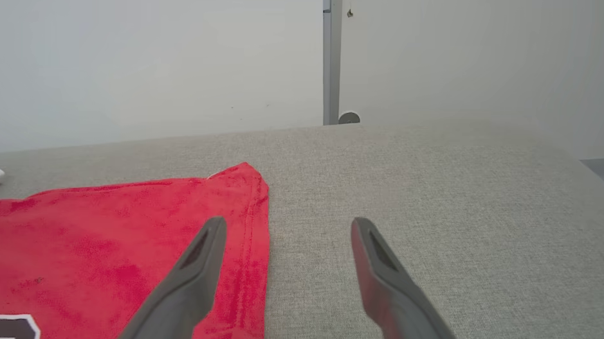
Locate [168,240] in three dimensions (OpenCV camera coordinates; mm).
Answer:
(-101, 54, 234)

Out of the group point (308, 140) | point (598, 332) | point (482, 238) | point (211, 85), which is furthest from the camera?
point (211, 85)

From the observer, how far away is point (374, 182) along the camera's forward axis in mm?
293

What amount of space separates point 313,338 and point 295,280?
0.128ft

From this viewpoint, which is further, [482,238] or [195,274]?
[482,238]

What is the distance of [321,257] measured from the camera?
22.5 cm

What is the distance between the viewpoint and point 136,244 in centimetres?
23.4

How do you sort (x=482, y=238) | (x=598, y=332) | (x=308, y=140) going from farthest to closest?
(x=308, y=140) → (x=482, y=238) → (x=598, y=332)

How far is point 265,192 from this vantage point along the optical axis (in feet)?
0.894

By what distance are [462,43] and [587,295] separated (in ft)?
1.743

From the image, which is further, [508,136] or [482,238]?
[508,136]

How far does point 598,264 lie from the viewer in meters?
0.215

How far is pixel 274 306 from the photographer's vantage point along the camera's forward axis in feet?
0.645

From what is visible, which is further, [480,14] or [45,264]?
[480,14]

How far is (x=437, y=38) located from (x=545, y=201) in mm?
429

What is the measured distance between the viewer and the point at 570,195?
0.275 metres

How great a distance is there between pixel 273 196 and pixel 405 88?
0.484 metres

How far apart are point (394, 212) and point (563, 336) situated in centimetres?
12.4

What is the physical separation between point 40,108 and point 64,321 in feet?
1.722

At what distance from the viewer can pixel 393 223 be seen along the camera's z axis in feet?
0.819

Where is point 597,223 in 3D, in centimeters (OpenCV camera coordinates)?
(22.8, 4.1, 24.5)

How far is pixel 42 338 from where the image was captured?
177 mm

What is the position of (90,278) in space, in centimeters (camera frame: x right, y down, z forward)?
(-14.8, 7.7, 21.0)
